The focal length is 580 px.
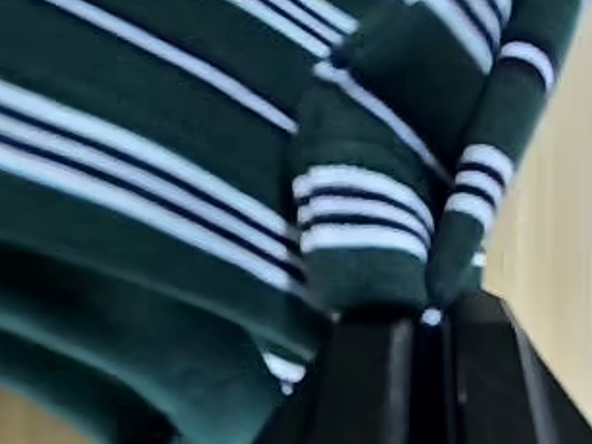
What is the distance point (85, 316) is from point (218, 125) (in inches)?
1.55

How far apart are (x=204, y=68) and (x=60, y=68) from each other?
0.023 metres

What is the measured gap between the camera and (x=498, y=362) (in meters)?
0.067

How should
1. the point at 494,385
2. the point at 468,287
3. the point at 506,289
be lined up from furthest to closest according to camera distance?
the point at 506,289 → the point at 468,287 → the point at 494,385

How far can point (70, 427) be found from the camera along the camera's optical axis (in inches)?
4.21

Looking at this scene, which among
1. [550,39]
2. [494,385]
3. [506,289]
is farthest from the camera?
[506,289]

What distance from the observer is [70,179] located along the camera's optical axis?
3.90 inches

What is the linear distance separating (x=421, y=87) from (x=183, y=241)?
0.054m

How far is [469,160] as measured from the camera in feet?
0.347

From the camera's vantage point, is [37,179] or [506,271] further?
[506,271]

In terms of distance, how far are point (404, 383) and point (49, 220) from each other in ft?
0.206

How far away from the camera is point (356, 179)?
0.101 m

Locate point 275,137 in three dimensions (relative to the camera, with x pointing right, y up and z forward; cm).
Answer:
(-0.4, 1.6, 11.2)

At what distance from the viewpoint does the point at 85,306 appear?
100mm

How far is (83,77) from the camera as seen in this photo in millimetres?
102

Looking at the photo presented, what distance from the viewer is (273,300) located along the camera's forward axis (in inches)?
4.04

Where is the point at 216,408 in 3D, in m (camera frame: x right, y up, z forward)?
(-0.014, -0.033, 0.105)

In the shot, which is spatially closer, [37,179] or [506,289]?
[37,179]

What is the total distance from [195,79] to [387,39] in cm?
3.8

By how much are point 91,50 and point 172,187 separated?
0.026 meters

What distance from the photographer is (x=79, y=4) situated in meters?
0.104

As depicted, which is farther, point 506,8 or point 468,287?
point 506,8

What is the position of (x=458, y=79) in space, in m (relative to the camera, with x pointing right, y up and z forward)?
(0.032, 0.028, 0.114)
